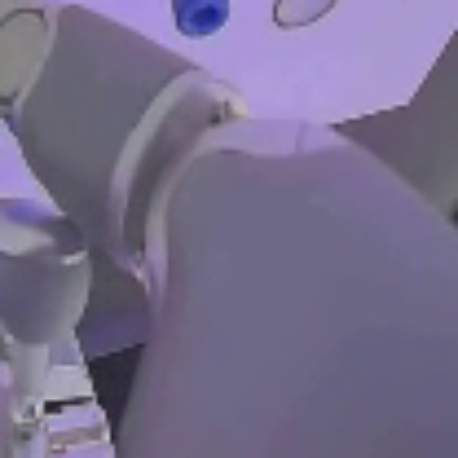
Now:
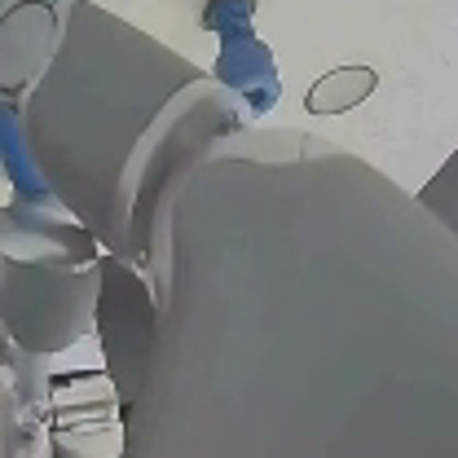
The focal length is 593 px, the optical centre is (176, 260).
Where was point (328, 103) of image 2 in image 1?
[294, 16]
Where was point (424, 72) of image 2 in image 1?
out of view
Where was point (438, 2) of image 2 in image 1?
out of view
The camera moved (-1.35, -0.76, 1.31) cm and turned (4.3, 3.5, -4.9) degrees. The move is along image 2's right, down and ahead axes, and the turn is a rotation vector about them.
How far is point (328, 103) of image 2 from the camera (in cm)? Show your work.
In image 1: (294, 16)
Lens distortion: too large to triangulate
Depth by eye ≈ 16.4 cm
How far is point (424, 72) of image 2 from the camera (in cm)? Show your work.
In image 1: out of view, so can't triangulate
Depth by eye ≈ 16.6 cm
